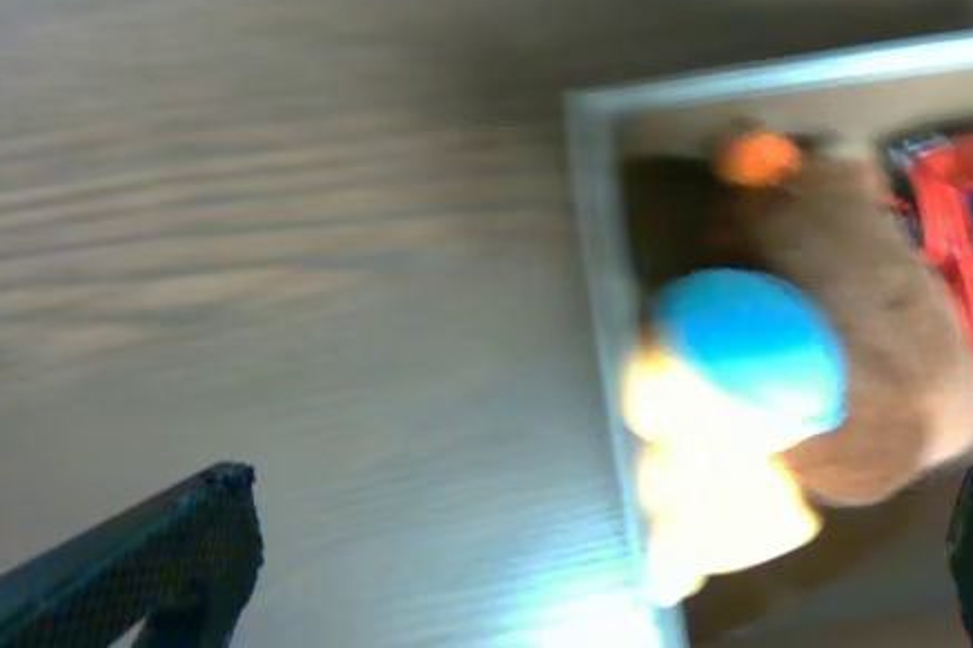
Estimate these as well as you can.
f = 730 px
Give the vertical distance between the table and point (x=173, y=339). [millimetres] 0
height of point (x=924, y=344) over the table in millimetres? 80
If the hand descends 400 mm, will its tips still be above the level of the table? no
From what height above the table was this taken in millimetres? 286
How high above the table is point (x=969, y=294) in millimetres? 64
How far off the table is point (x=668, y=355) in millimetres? 109
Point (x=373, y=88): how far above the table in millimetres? 0
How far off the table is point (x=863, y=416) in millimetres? 83
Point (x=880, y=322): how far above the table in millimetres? 82
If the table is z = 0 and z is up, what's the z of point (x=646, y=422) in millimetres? 104
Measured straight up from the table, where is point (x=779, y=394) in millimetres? 111
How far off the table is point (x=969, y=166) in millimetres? 62
